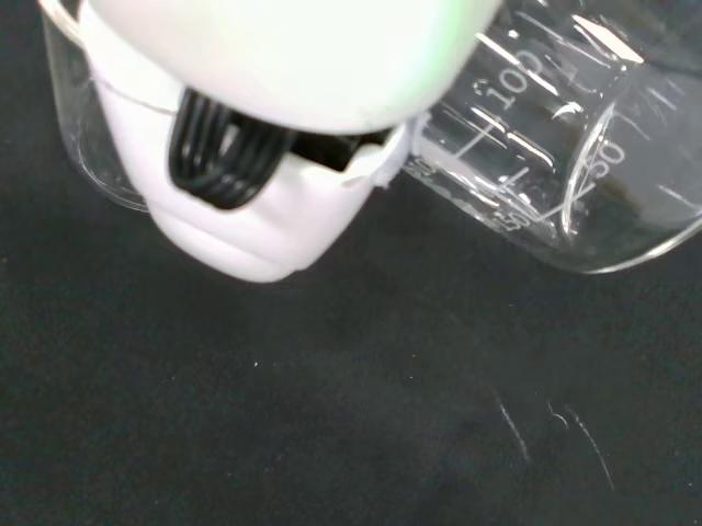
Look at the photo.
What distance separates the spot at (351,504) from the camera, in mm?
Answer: 222mm
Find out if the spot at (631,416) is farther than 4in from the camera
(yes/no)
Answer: yes
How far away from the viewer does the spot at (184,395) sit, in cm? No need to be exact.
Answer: 21cm
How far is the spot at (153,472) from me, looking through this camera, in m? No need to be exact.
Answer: 0.21m
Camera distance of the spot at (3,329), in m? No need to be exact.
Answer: 0.20m
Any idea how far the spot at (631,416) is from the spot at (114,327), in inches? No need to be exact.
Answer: 8in
